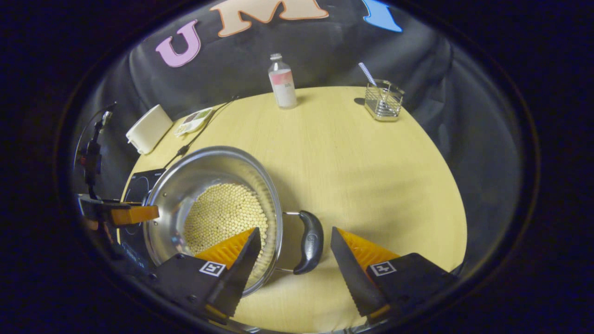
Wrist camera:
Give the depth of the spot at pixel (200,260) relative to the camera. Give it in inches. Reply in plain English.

The camera sees the spot at pixel (200,260) at a depth of 2.6 in.

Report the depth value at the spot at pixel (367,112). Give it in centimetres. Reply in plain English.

The z-distance from the camera to the spot at pixel (367,112) is 36.3 cm.

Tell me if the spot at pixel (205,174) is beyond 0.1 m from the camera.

yes

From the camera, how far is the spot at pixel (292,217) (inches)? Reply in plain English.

The camera sees the spot at pixel (292,217) at a depth of 8.7 in.

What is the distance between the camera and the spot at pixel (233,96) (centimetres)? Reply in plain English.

Looking through the camera, the spot at pixel (233,96) is about 53.8 cm away.

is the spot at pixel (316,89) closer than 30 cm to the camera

no

